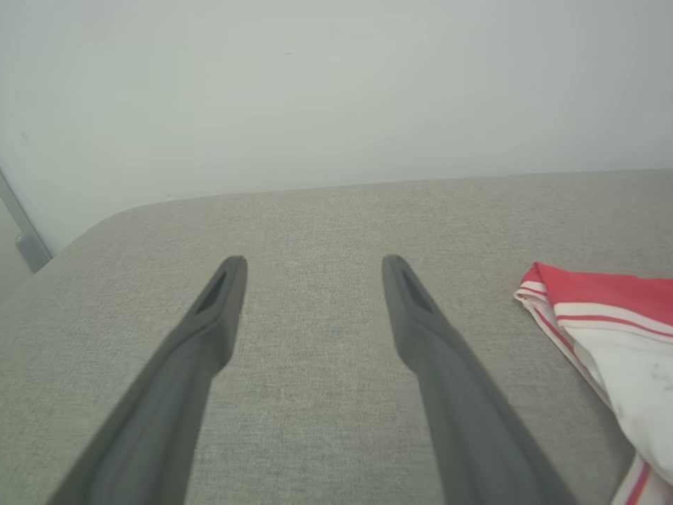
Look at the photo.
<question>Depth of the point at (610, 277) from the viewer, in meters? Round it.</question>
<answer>Somewhere near 0.25 m.</answer>
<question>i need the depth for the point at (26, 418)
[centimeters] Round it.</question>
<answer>Estimated at 21 cm.</answer>
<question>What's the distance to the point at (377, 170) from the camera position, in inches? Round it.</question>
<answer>Close to 25 in.</answer>
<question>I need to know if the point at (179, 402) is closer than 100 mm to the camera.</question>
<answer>yes</answer>
